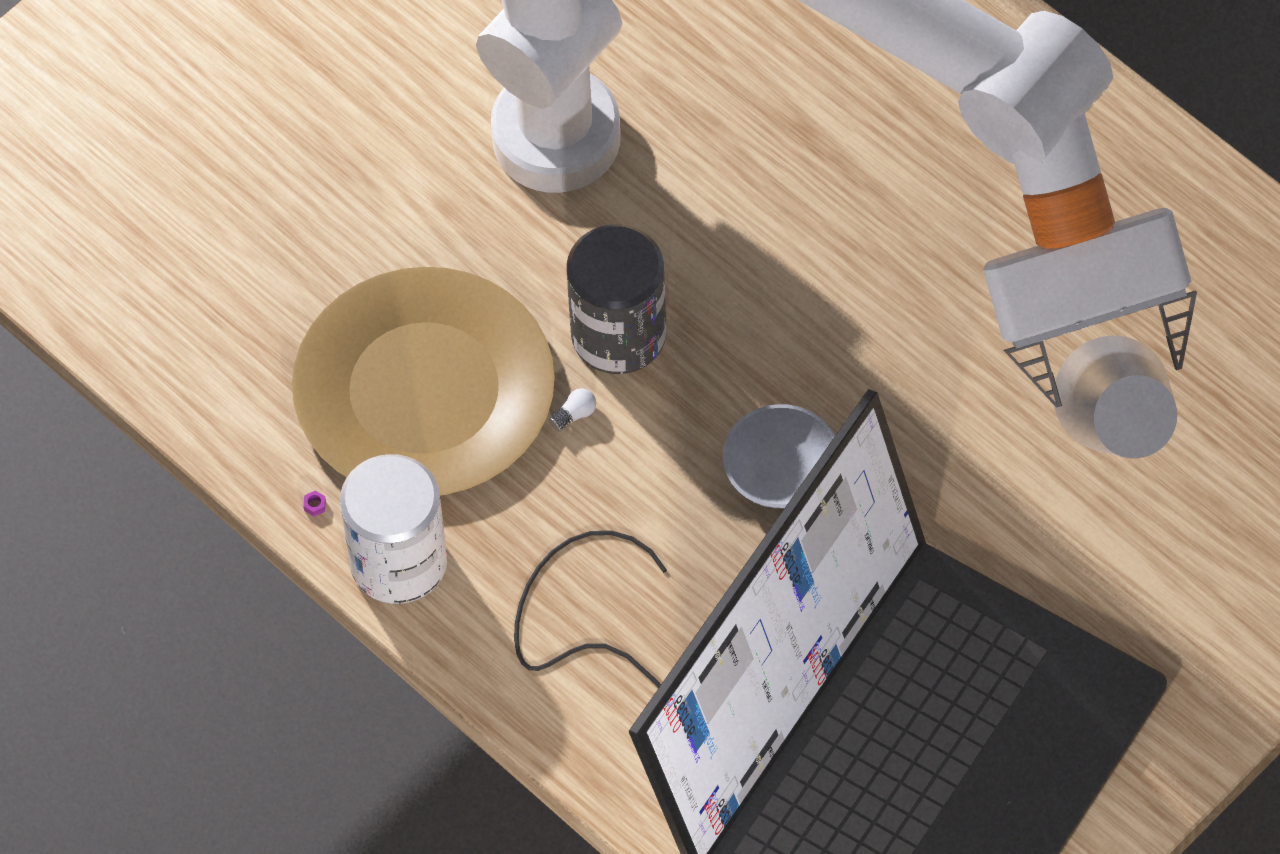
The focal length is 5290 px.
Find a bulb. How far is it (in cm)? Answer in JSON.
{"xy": [574, 409], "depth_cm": 404.8}
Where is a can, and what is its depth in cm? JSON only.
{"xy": [616, 298], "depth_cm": 398.8}
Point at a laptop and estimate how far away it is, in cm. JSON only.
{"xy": [882, 690], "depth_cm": 393.7}
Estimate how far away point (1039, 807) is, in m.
3.890
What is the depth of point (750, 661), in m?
3.820
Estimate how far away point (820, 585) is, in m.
3.871
